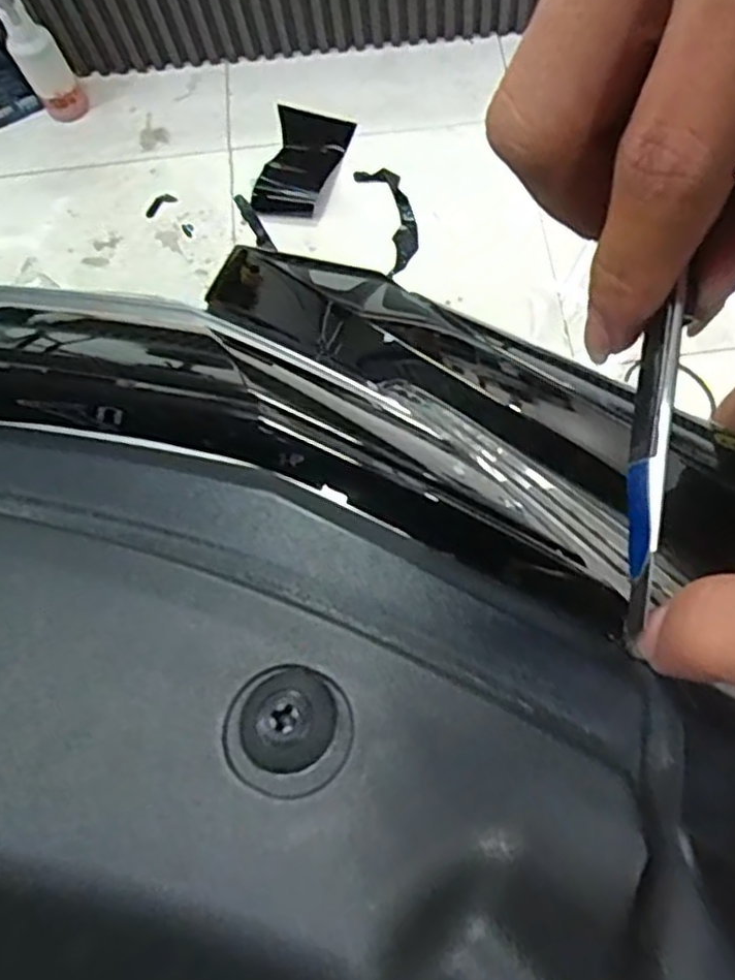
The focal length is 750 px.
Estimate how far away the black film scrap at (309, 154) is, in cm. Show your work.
Opposite edges: (317, 113), (286, 216)
Real size ≈ 21.9 cm
Apparent size = √((317 − 286)² + (216 − 113)²) = 108 px
Depth = focal length × real size / apparent size = 750 × 21.9 / 108 = 152.1 cm
